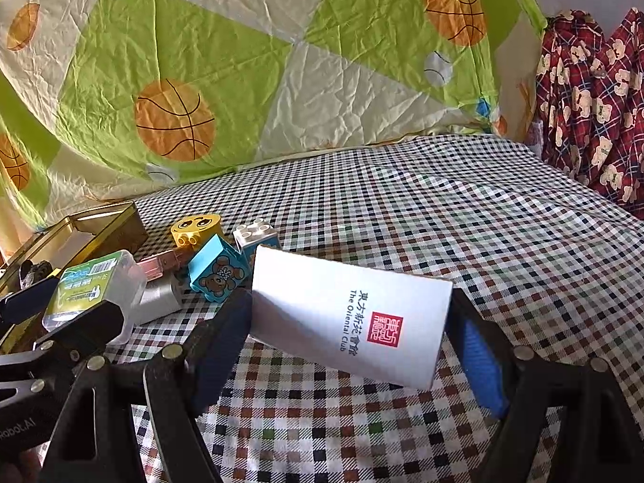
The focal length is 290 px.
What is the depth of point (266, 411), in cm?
12.5
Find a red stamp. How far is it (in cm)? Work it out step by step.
Position in the image: (386, 330)
Edges: (369, 326), (400, 332)
Apparent span = √((400 - 369)² + (332 - 326)²) = 32 px
True span ≈ 1.1 cm
Depth = focal length · true span / apparent span = 290 · 1.1 / 32 = 10.0 cm
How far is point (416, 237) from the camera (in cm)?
26.0
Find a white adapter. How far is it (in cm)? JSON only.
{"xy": [160, 298], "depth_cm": 19.1}
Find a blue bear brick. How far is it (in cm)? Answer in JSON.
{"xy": [215, 269], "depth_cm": 20.1}
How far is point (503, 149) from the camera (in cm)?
43.5
